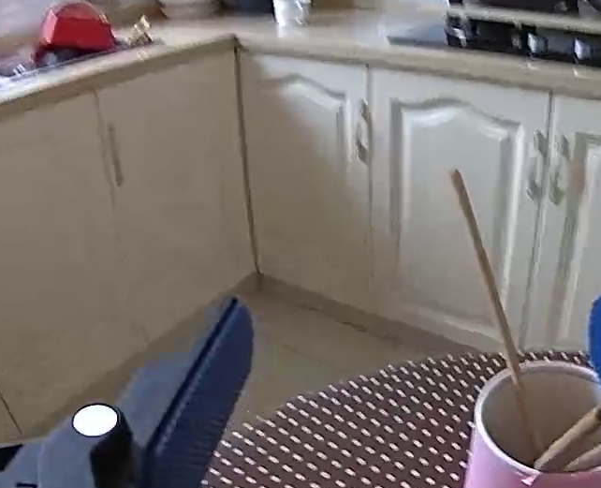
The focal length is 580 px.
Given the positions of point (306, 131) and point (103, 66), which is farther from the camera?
point (306, 131)

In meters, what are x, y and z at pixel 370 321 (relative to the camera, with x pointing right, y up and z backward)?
(0.186, -0.214, -1.568)

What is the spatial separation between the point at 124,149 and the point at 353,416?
3.261 feet

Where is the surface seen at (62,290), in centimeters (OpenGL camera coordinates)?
(-53.3, -11.7, -121.0)

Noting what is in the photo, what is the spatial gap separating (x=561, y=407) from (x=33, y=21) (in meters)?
1.716

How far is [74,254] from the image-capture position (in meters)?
1.213

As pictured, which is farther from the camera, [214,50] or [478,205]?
[214,50]

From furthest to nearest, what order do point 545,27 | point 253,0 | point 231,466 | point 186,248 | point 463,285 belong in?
point 253,0
point 186,248
point 463,285
point 545,27
point 231,466

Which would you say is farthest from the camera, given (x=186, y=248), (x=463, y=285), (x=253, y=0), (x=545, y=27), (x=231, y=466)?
(x=253, y=0)

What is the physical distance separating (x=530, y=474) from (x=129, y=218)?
3.962 ft

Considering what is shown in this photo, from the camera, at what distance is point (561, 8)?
3.561 ft

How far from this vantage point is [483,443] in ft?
0.817

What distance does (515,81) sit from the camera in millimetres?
1012

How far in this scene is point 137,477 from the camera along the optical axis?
0.077m

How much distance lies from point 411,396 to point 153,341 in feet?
3.856

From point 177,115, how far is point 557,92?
2.825ft

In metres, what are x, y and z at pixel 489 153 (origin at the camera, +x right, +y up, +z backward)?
(0.384, 0.183, -1.123)

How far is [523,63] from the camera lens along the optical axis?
1009 millimetres

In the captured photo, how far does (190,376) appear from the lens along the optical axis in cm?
9.7

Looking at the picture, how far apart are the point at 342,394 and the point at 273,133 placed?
1122mm

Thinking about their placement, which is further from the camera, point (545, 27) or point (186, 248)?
point (186, 248)

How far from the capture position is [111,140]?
3.973 feet

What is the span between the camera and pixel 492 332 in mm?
1325
